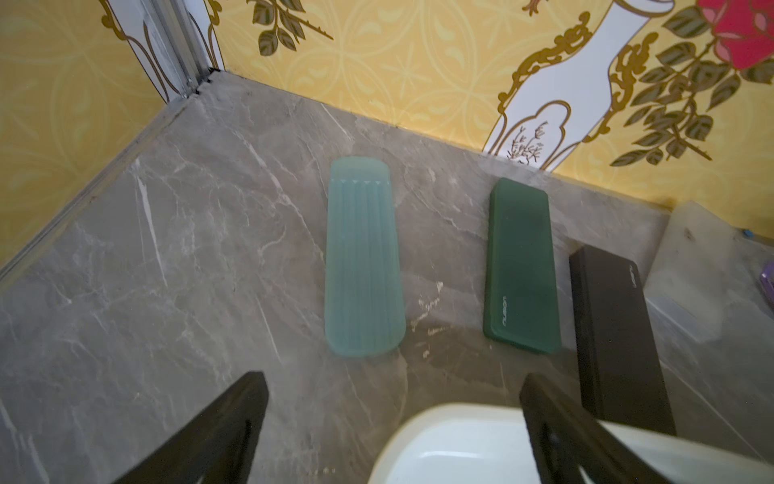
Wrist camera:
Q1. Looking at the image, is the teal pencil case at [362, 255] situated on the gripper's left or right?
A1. left

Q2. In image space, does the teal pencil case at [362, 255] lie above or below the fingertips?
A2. above

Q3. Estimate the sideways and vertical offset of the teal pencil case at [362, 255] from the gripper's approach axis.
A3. left by 1.2 in, down by 2.6 in

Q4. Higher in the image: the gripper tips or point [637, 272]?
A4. point [637, 272]

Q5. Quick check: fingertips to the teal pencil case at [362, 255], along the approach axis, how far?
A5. approx. 7.6 in

